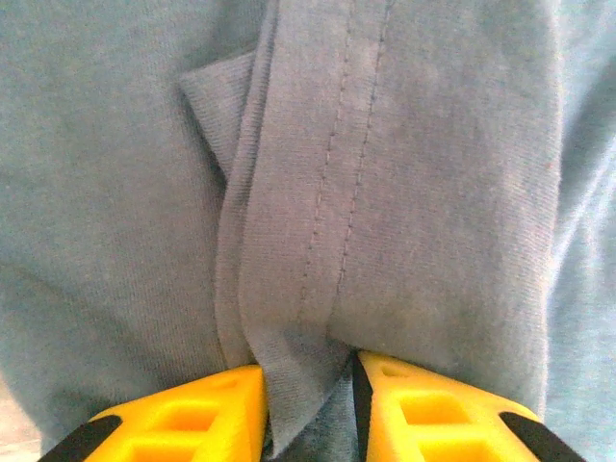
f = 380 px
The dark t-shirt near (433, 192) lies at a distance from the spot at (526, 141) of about 2.1 cm.
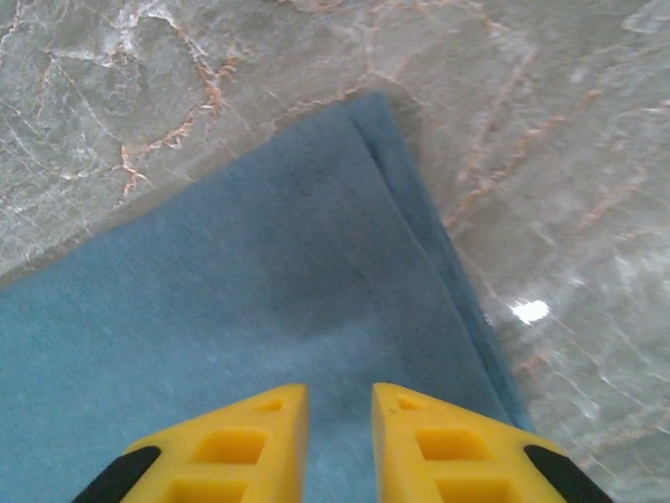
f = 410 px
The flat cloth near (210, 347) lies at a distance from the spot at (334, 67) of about 8.5 cm.
